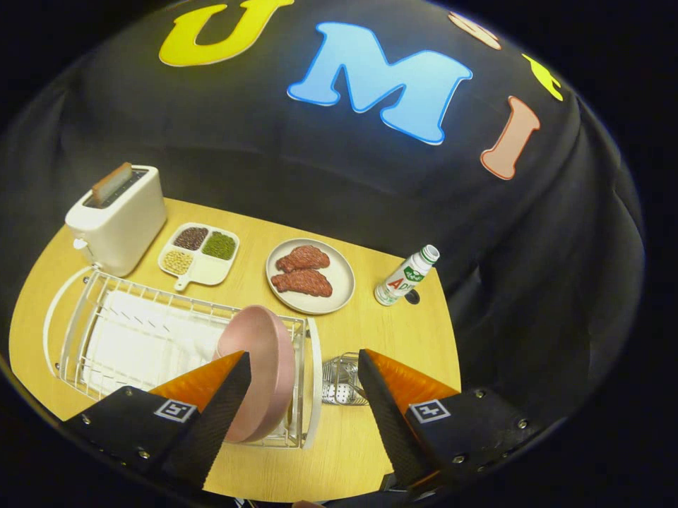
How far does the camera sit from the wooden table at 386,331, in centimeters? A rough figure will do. 49 centimeters
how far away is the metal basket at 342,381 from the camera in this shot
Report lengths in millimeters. 324 millimeters
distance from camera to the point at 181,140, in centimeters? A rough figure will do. 42 centimeters
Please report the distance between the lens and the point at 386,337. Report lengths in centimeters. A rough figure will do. 47 centimeters
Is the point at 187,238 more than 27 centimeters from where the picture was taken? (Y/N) Y
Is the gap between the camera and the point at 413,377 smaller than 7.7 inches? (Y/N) Y
